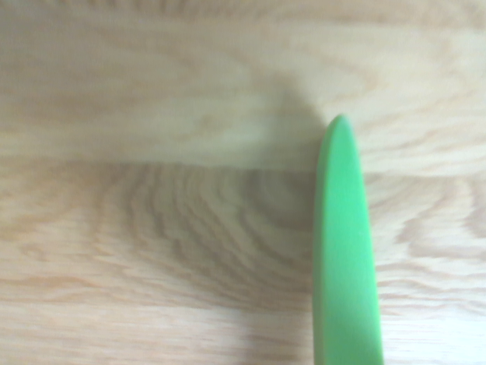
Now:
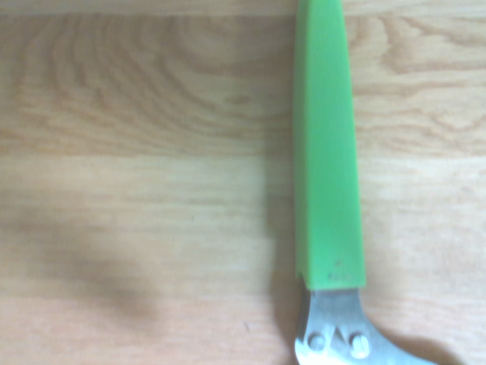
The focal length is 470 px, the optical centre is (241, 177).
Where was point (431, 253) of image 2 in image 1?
out of view
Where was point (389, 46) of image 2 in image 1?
[474, 209]
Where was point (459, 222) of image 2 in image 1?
out of view
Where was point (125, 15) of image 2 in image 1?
[207, 167]
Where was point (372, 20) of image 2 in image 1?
[458, 182]
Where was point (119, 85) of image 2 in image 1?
[197, 236]
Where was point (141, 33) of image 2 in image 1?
[223, 186]
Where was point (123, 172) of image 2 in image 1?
[197, 324]
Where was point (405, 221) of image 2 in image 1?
out of view
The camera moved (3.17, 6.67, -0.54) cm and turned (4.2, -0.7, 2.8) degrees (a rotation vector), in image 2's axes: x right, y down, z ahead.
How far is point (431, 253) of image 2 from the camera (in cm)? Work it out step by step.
Match in image 1: out of view, so can't triangulate
Depth ≈ 17.1 cm
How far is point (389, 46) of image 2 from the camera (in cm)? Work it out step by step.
Match in image 1: (474, 209)
Lens distortion: small
Corrected for the turn = (474, 209) rotated by (-4.2, 0.7, -2.8) degrees = (485, 232)
Parallax in y = 232 - 46 = 186 px
Pixels from centre = 232 - 177 = 55 px
Depth = (focal length × move down - pixels from centre × move ahead) / parallax = (470 × 6.67 - 55 × (-0.54)) / 186 = (3134.9 - (-29.7)) / 186 = 3164.6 / 186 = 17.0 cm
